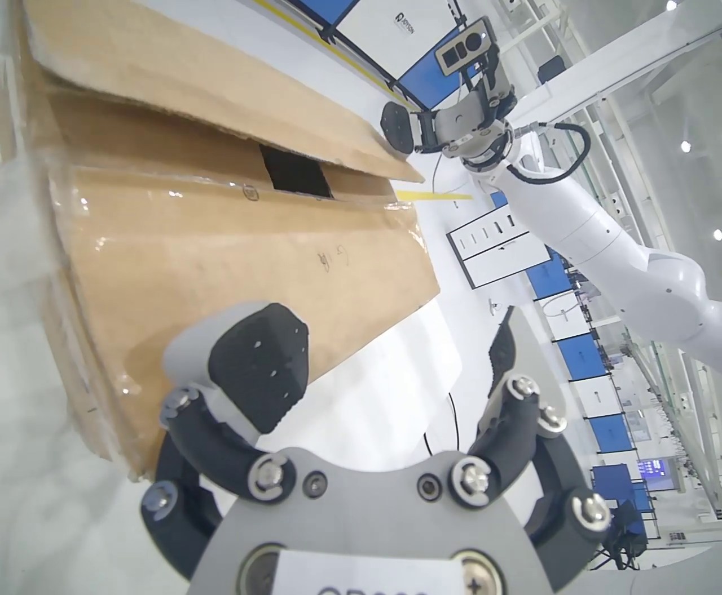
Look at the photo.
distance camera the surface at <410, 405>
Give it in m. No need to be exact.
0.48 m
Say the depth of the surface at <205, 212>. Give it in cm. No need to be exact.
13 cm
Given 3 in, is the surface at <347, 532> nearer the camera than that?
Yes
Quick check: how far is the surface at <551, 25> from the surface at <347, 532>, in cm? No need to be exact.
683 cm
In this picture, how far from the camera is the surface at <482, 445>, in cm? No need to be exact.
7 cm
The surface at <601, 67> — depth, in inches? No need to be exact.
138 in
